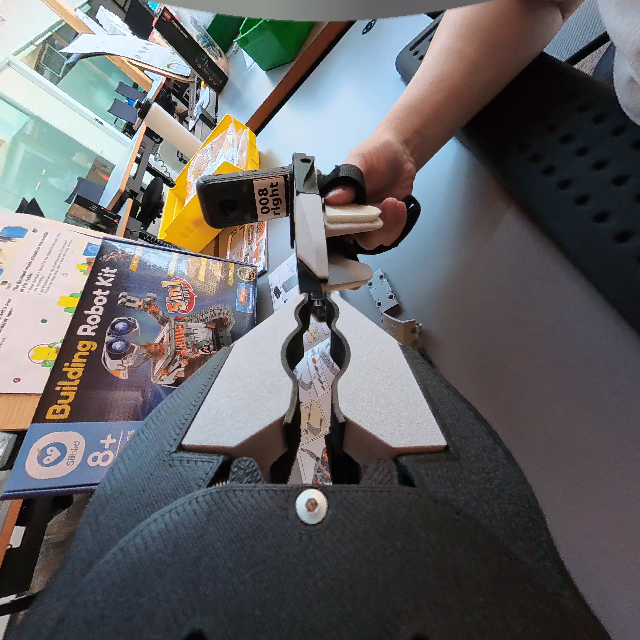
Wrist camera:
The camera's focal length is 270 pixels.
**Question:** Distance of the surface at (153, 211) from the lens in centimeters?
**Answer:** Looking through the camera, the surface at (153, 211) is about 281.0 cm away.

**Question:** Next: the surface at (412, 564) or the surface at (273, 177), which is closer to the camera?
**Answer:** Looking at the surface at (412, 564) and the surface at (273, 177), the camera sits closer to the surface at (412, 564).

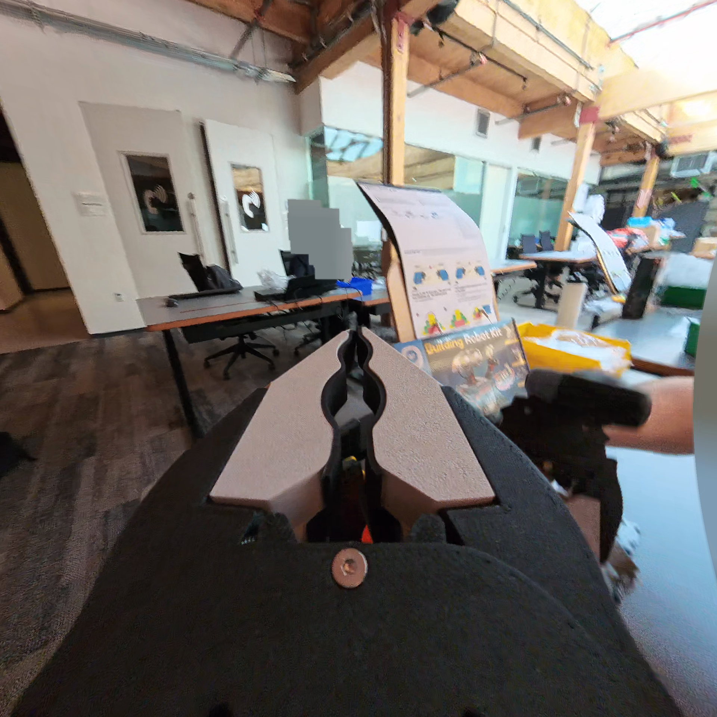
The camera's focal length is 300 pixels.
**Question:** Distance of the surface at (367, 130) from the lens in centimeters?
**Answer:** Looking through the camera, the surface at (367, 130) is about 424.6 cm away.

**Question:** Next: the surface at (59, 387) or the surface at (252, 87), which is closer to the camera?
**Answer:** Looking at the surface at (59, 387) and the surface at (252, 87), the camera sits closer to the surface at (59, 387).

